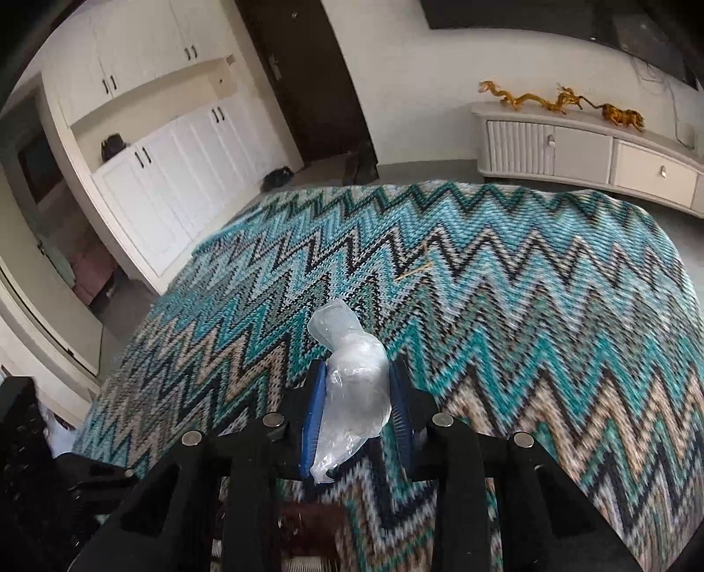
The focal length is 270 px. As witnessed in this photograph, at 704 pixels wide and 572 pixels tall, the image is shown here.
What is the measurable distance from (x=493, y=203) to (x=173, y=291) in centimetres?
40.2

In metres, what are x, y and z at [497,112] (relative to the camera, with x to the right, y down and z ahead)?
(0.551, -0.734, 0.770)

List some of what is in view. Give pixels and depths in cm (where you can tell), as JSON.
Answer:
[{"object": "dark door", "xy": [307, 79], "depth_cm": 163.5}, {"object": "crumpled clear plastic bag", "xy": [356, 387]}, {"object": "white sideboard", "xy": [572, 149]}, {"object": "thin wooden stick", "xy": [413, 271], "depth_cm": 20.3}, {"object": "cover", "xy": [528, 308], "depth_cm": 15.1}]

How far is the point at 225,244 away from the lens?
1.139 ft

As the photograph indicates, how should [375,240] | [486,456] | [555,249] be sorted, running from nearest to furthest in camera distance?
[486,456]
[555,249]
[375,240]

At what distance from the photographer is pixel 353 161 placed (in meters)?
1.621

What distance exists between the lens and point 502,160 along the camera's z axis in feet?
2.979

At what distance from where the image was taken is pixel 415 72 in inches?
37.42

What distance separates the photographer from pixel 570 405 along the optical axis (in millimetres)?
102

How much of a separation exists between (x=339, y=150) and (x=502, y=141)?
1.603m

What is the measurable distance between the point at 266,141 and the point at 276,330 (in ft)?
7.877

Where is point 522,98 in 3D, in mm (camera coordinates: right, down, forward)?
(717, -877, 766)

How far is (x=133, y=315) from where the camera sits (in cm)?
151.6

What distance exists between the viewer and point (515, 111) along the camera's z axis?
0.751m

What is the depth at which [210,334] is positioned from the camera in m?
0.226

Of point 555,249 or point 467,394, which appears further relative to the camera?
point 555,249

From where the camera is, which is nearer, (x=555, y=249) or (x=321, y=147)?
(x=555, y=249)

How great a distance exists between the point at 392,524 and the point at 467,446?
0.072m
